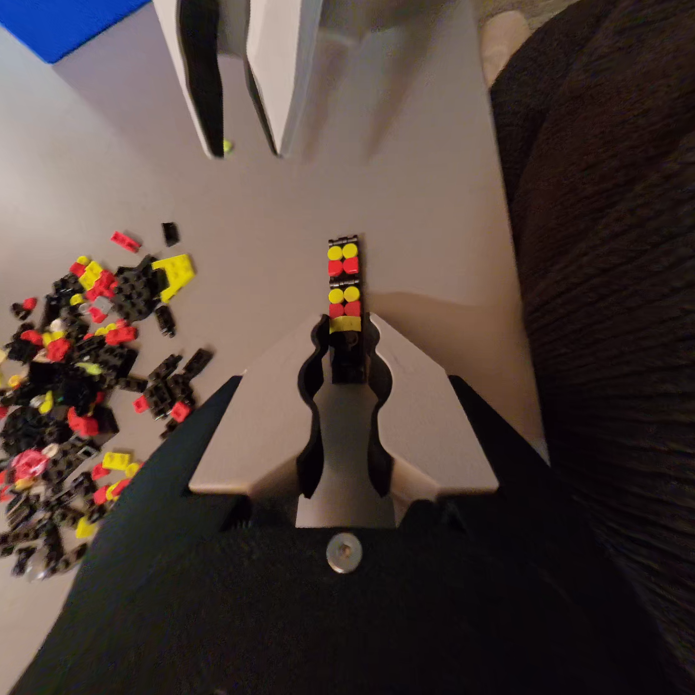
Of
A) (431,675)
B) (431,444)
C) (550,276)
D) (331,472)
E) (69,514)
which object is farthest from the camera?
(69,514)

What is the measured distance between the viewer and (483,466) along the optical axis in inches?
2.68

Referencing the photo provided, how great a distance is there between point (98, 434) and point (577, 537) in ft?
0.741

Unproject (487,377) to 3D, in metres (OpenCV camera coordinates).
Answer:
(0.064, 0.014, 0.135)

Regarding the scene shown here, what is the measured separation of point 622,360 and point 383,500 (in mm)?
103

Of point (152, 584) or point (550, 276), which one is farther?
point (550, 276)

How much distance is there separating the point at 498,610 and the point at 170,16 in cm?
18.8

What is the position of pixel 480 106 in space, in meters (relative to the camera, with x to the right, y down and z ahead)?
(0.075, -0.134, 0.166)

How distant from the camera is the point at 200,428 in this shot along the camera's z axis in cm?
7.8

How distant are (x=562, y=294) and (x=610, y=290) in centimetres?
1.5

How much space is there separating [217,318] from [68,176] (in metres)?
0.201

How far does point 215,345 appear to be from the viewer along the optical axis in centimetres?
17.5

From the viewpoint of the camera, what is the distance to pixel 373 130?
181 millimetres

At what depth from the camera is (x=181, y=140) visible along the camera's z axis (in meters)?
0.221

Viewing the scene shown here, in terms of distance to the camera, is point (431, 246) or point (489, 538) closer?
point (489, 538)

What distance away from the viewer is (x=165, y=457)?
0.070m

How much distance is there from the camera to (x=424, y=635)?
0.041 m

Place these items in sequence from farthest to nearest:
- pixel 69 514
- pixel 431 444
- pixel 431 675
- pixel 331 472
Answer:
pixel 69 514, pixel 331 472, pixel 431 444, pixel 431 675

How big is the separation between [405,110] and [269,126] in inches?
4.47

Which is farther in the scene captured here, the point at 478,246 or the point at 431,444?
the point at 478,246

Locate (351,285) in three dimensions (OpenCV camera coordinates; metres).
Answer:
(0.002, -0.032, 0.156)

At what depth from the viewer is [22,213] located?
248mm

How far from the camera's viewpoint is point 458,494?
0.063 metres
